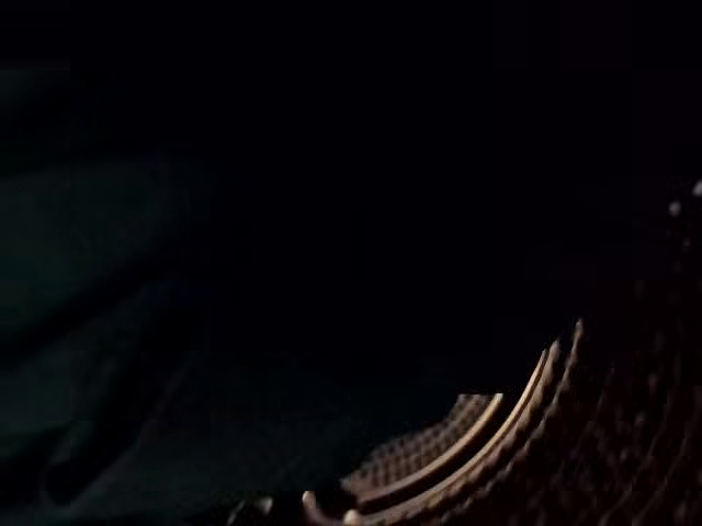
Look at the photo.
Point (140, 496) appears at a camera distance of 6.3 cm.
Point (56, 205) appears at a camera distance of 5.6 cm.
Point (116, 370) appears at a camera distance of 6.2 cm.
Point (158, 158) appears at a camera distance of 6.3 cm.
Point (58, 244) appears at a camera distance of 5.6 cm.
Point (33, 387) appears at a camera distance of 5.7 cm.
